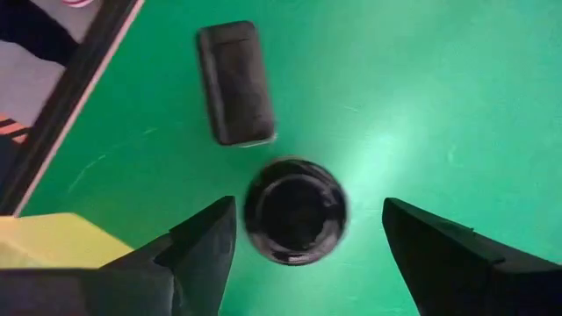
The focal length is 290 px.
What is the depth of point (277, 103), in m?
0.218
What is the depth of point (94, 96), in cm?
21.1
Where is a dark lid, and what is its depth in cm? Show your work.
Pixel: (294, 211)
Edges: (283, 263), (307, 160)
Size in the image = √((307 − 283)² + (263 − 160)²) = 106 px
Real size ≈ 4.3 cm
Distance = focal length × real size ÷ size in the image = 290 × 4.3 ÷ 106 = 11.8 cm
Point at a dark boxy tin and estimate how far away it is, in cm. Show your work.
Pixel: (235, 83)
Edges: (224, 24), (247, 146)
Size in the image = √((247 − 224)² + (146 − 24)²) = 124 px
Real size ≈ 5.9 cm
Distance = focal length × real size ÷ size in the image = 290 × 5.9 ÷ 124 = 13.8 cm
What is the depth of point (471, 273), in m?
0.063
